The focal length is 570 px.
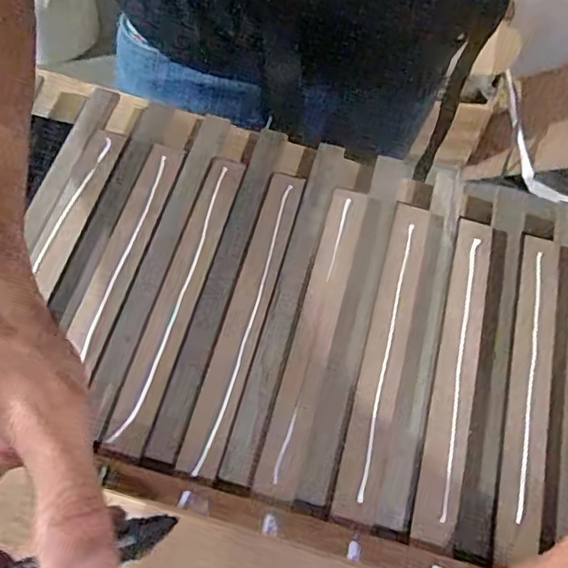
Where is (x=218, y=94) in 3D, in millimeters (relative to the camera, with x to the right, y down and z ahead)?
(-60, -173, 524)

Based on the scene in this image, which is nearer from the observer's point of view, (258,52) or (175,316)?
(175,316)

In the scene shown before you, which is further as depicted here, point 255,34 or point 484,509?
point 255,34

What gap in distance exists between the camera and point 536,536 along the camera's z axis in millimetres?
254

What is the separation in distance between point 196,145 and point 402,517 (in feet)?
0.76

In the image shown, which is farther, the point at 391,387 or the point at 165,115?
the point at 165,115

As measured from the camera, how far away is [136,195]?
0.32 meters

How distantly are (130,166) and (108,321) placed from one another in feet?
0.32

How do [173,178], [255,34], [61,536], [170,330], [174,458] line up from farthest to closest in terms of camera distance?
[255,34], [173,178], [170,330], [174,458], [61,536]

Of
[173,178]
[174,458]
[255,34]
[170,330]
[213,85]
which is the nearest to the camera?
[174,458]

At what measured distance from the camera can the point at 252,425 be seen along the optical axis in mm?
275

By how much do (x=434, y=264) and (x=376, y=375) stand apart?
0.243ft

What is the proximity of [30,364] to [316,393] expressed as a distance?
0.14 metres

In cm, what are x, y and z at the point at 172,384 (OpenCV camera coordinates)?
(-5.4, 4.9, 27.9)

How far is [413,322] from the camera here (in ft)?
0.98

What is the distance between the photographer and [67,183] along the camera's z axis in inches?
12.76

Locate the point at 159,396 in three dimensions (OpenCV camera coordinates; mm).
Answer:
(-60, 54, 276)

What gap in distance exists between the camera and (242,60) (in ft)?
1.64

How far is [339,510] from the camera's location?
257 millimetres

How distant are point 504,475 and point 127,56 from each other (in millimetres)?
483

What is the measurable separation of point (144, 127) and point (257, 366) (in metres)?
0.17

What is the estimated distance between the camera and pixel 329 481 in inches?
10.37

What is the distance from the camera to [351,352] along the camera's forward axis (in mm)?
290
